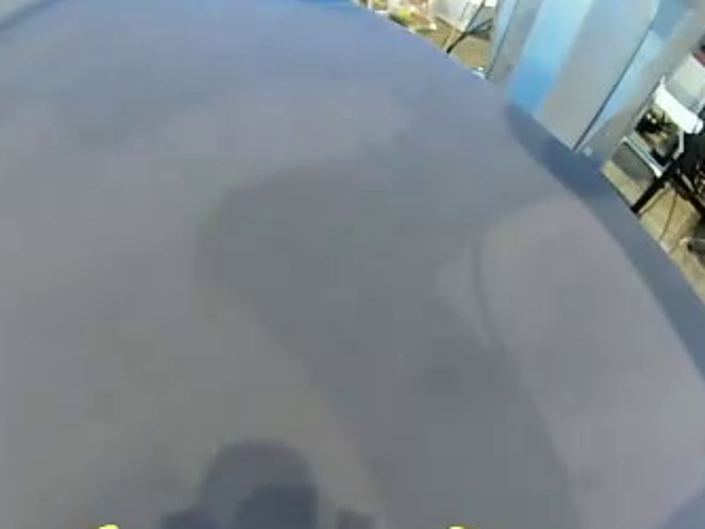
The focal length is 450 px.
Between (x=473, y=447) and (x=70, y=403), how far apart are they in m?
0.269

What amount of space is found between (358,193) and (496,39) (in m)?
0.689

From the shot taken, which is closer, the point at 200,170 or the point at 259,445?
the point at 259,445

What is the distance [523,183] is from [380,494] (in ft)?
1.029

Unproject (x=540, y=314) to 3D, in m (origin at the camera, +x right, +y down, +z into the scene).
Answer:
(0.150, 0.033, 0.333)

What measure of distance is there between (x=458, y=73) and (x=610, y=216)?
9.35 inches

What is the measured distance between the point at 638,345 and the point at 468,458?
20.5 cm

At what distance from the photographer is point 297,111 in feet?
1.360

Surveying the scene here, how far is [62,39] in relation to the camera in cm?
48.2

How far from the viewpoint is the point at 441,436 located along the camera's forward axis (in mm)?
269

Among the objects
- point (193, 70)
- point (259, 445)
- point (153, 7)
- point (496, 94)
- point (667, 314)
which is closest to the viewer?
point (259, 445)

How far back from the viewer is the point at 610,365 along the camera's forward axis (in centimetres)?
32.2

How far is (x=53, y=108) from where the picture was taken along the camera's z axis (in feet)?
1.290

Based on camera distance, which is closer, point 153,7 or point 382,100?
point 382,100

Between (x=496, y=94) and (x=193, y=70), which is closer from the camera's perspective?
(x=193, y=70)

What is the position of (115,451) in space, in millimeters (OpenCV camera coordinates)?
(-146, 111, 229)

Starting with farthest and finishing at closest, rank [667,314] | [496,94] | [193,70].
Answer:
1. [496,94]
2. [193,70]
3. [667,314]

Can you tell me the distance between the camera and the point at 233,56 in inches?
18.12

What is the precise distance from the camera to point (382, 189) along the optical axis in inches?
14.64

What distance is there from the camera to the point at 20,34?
1.639 feet

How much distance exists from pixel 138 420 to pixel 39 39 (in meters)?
0.603

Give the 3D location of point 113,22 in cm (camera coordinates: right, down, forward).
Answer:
(-31.1, -36.8, 50.5)

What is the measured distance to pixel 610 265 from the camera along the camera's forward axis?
379 mm
